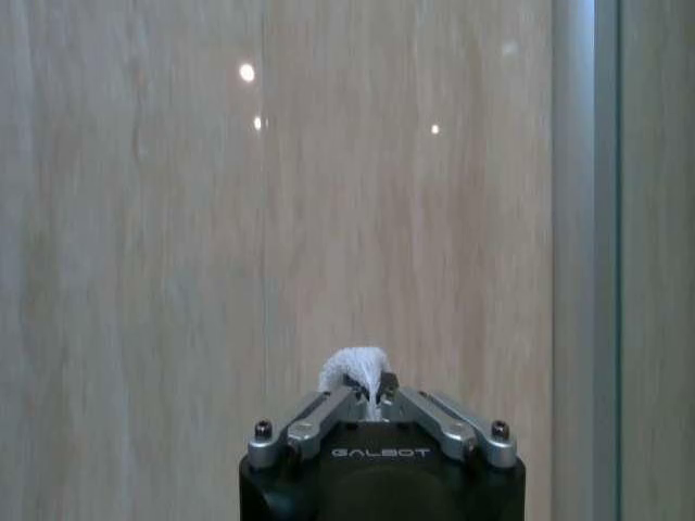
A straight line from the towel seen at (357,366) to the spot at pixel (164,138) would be 192 millimetres long.
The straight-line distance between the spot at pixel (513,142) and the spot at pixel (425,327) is 145 millimetres.
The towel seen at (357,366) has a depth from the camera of 192 millimetres.
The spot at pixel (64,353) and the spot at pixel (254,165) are 168 millimetres apart.
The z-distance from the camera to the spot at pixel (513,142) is 309 millimetres.
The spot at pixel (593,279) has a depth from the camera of 284 millimetres.
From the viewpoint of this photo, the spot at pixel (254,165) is 270 millimetres away.
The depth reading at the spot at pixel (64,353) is 247 millimetres.
